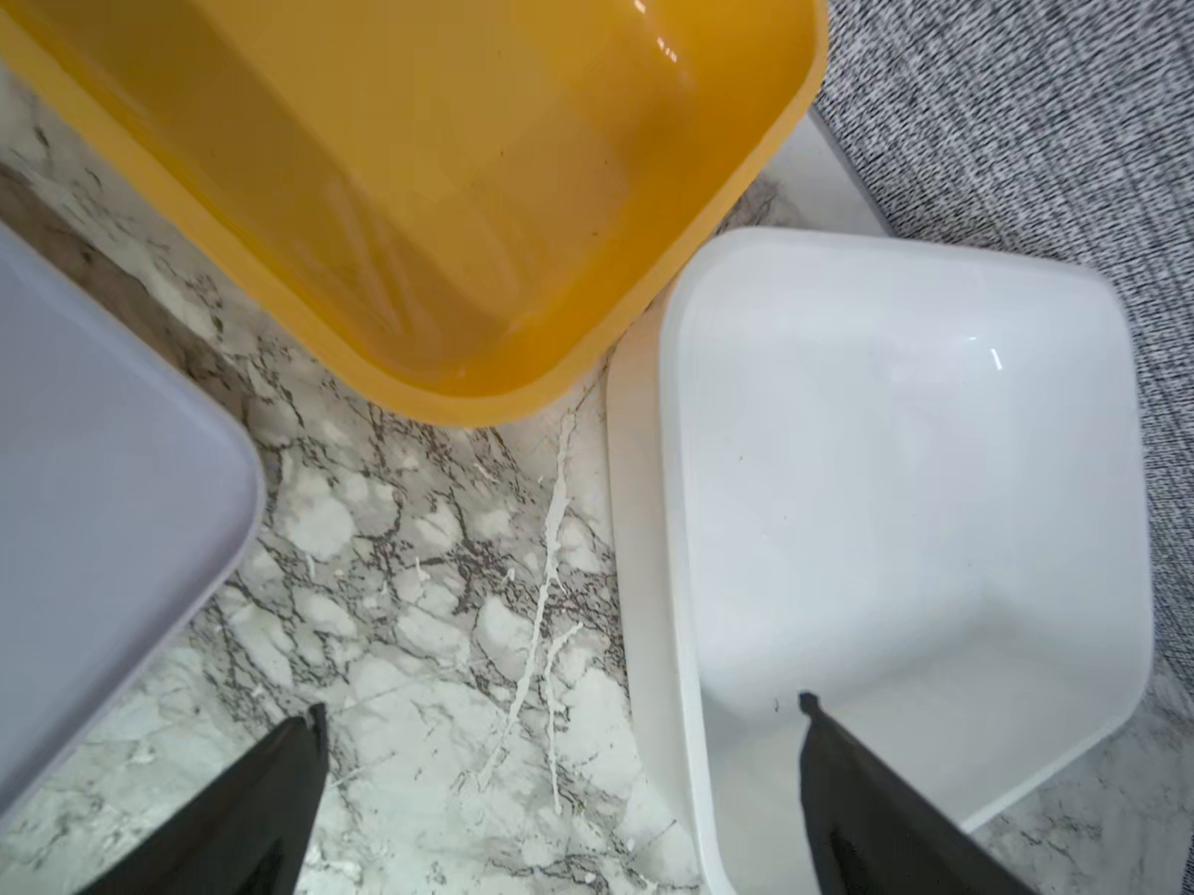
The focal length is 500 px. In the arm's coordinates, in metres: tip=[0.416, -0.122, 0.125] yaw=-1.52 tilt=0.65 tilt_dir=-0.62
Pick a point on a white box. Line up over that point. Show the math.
White box: pixel (904, 505)
Where the gripper would land: (424, 595)
Error right in the picture ~ 0.299 m
Error up in the picture ~ 0.026 m
Picture right, in the arm's axes = (cos(yaw), sin(yaw)) = (cos(-1.52), sin(-1.52)) = (0.051, -0.999)
Picture up, in the arm's axes = (-sin(yaw), cos(yaw)) = (0.999, 0.051)
Move = error right * picture right + error up * picture up = 0.299 * (0.051, -0.999) + 0.026 * (0.999, 0.051) = (0.041, -0.297) m
Goal = tip + move = (0.416, -0.122) + (0.041, -0.297) = (0.457, -0.419) m
Length of the move = sqrt(0.041**2 + (-0.297)**2) = 0.300 m
Already lined up (within 0.02 m)? 0.300 >= 0.02, so no
